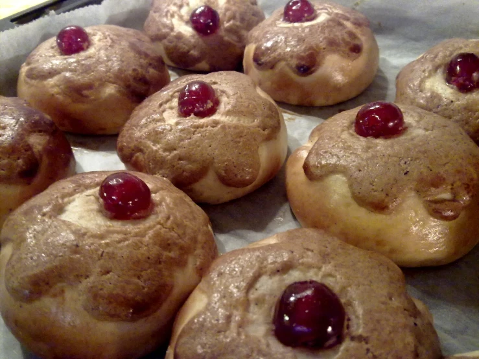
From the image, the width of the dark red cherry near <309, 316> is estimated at 20 millimetres.
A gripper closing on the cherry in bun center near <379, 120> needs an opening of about 19 millimetres.
